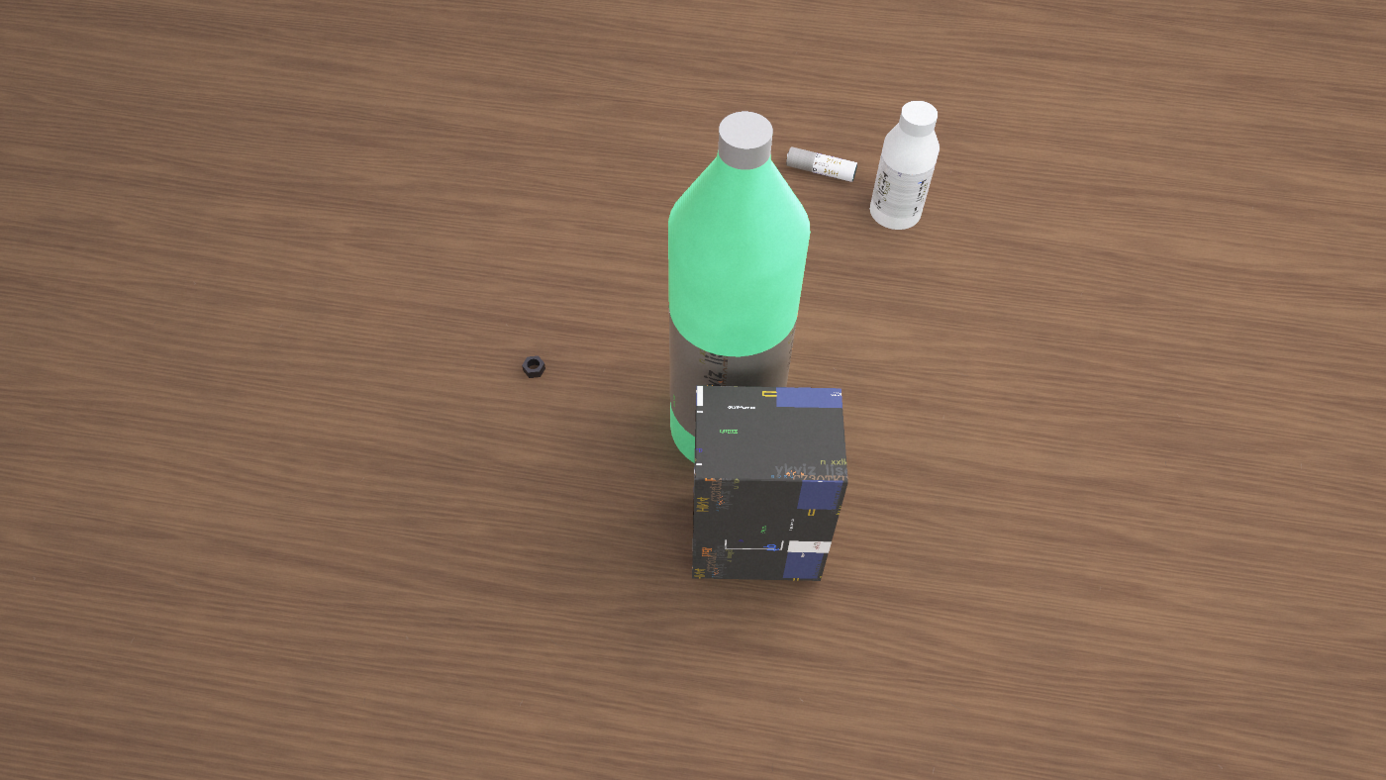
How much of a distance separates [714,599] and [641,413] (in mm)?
169

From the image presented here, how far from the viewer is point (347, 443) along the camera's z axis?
82.9 cm

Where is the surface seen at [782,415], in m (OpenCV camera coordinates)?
(0.057, 0.016, 0.670)

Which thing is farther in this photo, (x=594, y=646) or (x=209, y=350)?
(x=209, y=350)

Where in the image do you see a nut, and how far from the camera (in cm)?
(531, 362), 87.0 cm

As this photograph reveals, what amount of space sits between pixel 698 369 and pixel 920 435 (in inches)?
8.80

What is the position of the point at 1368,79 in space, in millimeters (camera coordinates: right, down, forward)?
(698, -321, 1085)

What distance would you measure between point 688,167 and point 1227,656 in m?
0.612

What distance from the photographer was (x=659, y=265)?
935 mm

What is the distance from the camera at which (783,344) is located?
27.76 inches

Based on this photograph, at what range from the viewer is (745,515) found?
2.240 ft

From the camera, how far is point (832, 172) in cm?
98.6

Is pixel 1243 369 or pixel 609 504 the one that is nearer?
pixel 609 504

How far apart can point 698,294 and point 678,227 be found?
0.043 metres

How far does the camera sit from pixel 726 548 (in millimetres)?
726

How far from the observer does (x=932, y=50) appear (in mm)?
1102

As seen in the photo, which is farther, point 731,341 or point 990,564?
point 990,564

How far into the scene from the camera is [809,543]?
717mm
